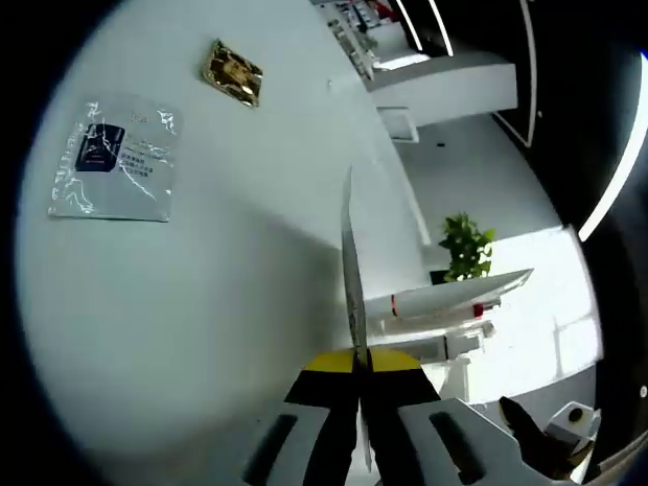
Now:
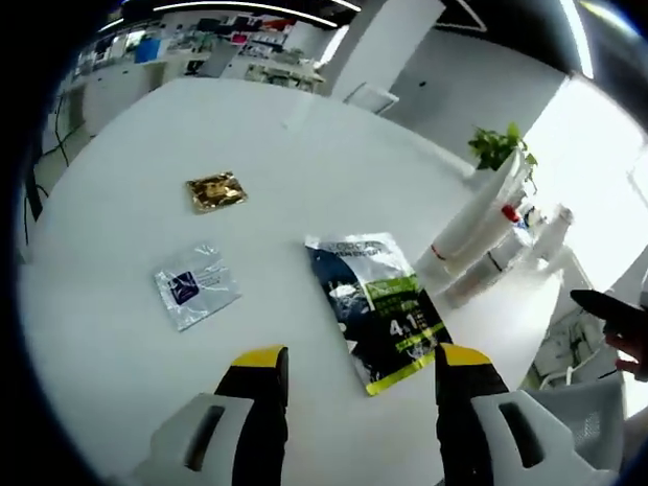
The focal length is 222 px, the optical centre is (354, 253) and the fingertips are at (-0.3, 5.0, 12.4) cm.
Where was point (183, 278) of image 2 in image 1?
[111, 133]
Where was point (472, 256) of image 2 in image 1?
[417, 328]
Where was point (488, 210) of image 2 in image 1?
[466, 301]
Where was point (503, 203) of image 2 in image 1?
[478, 301]
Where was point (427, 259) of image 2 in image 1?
[376, 306]
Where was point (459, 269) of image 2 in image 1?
[395, 331]
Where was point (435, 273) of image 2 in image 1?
[373, 322]
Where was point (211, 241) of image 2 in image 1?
[182, 117]
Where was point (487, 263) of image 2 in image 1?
[439, 347]
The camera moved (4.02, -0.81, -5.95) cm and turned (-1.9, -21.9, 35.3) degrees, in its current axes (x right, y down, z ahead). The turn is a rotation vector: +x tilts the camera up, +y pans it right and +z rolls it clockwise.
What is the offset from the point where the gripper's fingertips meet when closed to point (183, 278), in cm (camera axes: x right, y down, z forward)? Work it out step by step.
In image 1: (111, 133)
Lens distortion: too large to triangulate
Depth ≈ 13.6 cm
Right of the camera ≈ -13.6 cm
Down from the camera ≈ 1.9 cm
Offset = (right, down, depth) - fingertips = (-13.6, 1.9, 13.6) - (-0.3, 5.0, 12.4) = (-13.3, -3.1, 1.2) cm
Would closing now pinch that exact spot? no
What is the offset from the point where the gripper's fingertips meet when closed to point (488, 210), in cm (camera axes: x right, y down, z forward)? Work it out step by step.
In image 1: (466, 301)
Lens distortion: significant, but it mostly cancels in the depth
Without the rotation = (466, 301) rotated by (1.9, 21.9, -35.3) degrees = (609, 178)
Disparity in x = 609 - 488 = 121 px
Pixels from centre = 609 - 354 = 255 px
Depth = (focal length × move right - pixels from centre × move ahead) / disparity = (222 × 4.02 - 255 × (-5.95)) / 121 = (892.44 - (-1517.25)) / 121 = 2409.69 / 121 = 19.9 cm
Right of the camera ≈ 14.0 cm
Down from the camera ≈ -4.5 cm
Offset = (right, down, depth) - fingertips = (14.0, -4.5, 19.9) - (-0.3, 5.0, 12.4) = (14.3, -9.5, 7.5) cm
Would closing now pinch that exact spot? no
